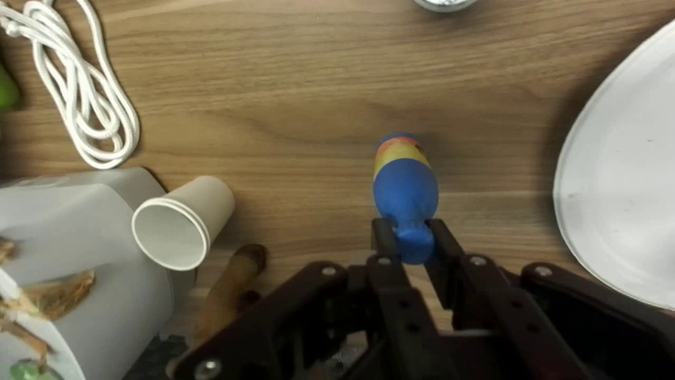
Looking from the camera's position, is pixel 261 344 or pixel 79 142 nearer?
pixel 261 344

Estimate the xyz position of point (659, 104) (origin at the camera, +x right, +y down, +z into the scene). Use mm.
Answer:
(193, -53, 234)

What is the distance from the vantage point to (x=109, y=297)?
27.5cm

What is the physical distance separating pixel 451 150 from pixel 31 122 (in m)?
0.37

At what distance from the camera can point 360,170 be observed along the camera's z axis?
30.2cm

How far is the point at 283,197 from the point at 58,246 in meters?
0.16

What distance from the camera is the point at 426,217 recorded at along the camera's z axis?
6.92 inches

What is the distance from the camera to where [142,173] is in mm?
341

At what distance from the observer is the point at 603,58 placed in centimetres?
23.3

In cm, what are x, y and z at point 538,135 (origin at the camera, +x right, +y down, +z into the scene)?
(13.4, -3.8, 26.1)

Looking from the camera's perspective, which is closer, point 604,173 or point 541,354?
point 541,354

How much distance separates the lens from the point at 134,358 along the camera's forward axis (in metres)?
0.32

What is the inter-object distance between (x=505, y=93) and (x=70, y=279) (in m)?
0.31

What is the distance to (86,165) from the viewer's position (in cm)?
36.4

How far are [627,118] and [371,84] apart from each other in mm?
161

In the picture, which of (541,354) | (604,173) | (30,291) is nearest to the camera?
(541,354)

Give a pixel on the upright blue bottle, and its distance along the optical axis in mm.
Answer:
(405, 184), 183 mm

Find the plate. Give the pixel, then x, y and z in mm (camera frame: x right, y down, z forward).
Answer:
(623, 173), at (188, -12, 257)

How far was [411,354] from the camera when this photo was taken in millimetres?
78
